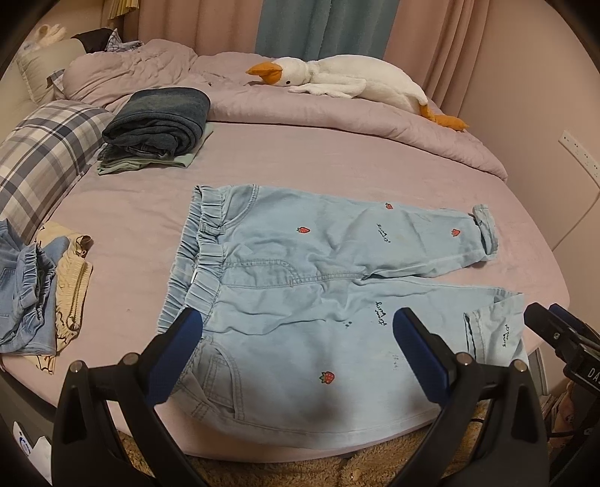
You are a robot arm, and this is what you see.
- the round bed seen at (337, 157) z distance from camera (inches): 19.2
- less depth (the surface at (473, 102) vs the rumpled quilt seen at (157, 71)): rumpled quilt seen at (157, 71)
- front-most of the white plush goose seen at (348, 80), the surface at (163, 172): surface at (163, 172)
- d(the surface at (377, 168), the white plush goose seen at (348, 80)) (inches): 16.9
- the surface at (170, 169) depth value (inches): 14.8
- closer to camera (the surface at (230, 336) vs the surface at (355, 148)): surface at (230, 336)
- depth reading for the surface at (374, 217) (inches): 13.0
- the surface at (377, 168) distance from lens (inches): 19.2
